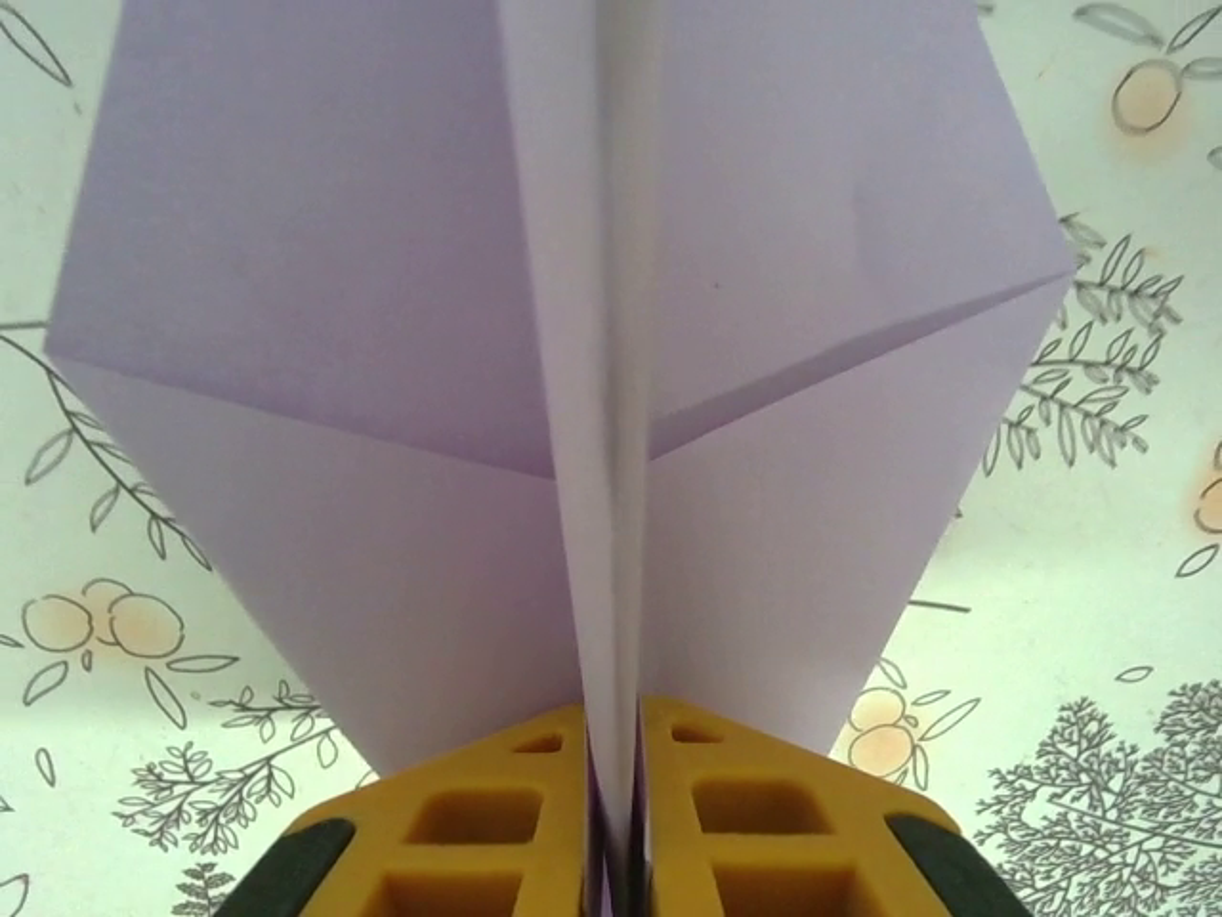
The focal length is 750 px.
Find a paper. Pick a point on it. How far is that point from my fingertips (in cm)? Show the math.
Where the fingertips would meet: at (618, 738), depth ≈ 9.3 cm
Paper: at (363, 249), depth ≈ 8.3 cm
Forward = object depth − fingertip depth = 8.3 − 9.3 = -1.0 cm
Right of the fingertips ≈ -2.8 cm
Down from the fingertips ≈ -5.8 cm
Straight-line distance = √(forward² + right² + down²) = √((-1.0)² + (-2.8)² + (-5.8)²) = 6.5 cm
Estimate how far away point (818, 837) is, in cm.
6.0
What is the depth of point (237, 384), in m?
0.085
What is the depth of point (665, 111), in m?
0.083
